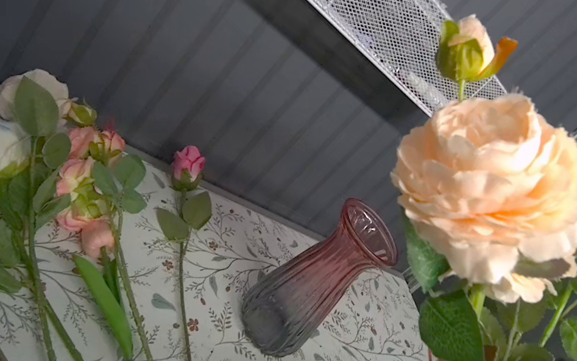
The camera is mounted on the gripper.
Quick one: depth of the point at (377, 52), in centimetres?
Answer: 51.5 cm.
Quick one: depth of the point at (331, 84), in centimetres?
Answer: 67.8 cm.
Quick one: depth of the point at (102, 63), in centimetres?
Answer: 60.4 cm.
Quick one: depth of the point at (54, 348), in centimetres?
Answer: 42.4 cm.
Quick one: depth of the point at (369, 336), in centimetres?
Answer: 76.9 cm.
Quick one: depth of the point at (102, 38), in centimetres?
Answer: 58.2 cm.
